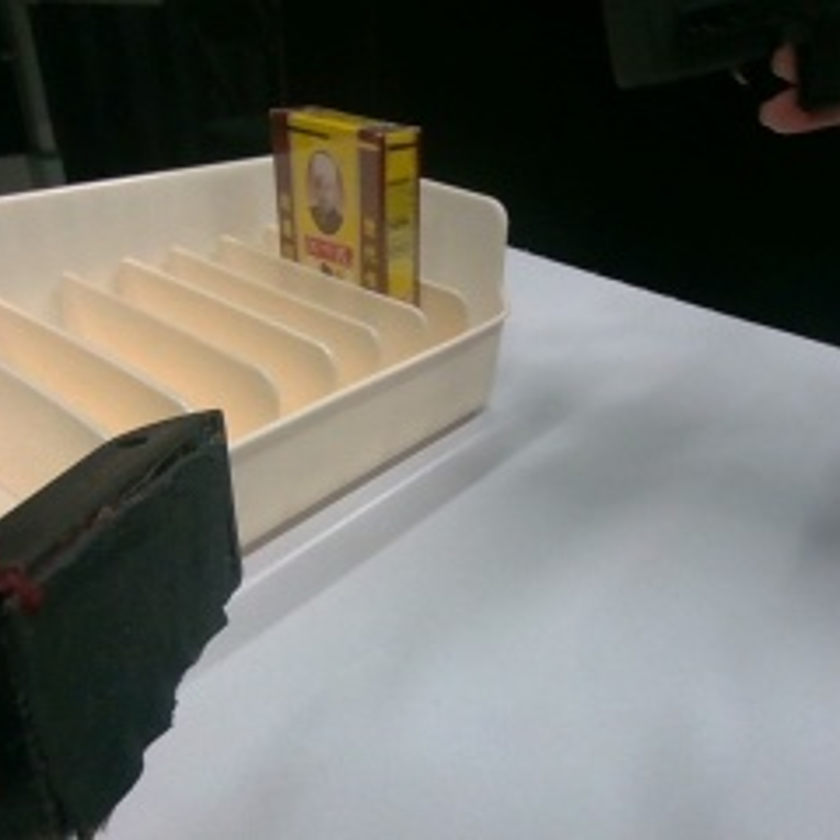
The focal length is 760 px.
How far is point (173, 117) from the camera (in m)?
2.256
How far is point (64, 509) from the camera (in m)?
0.066
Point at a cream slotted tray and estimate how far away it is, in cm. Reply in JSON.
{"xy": [12, 323], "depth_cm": 26.6}
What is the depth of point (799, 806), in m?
0.199
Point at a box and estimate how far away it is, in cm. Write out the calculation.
Location: (348, 169)
Endpoints: (344, 113), (344, 278)
Size in the image = 278 - 113 = 165 px
Actual size: about 6.4 cm
Depth = focal length * actual size / size in the image = 760 * 6.4 / 165 = 29.5 cm
